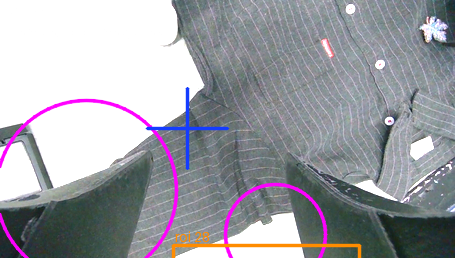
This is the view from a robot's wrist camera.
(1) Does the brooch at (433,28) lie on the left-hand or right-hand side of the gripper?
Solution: Right
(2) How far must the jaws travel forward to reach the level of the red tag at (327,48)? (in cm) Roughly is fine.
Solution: 19 cm
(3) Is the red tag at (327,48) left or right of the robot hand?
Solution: Right
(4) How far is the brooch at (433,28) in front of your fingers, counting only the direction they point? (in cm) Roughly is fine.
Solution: 23 cm
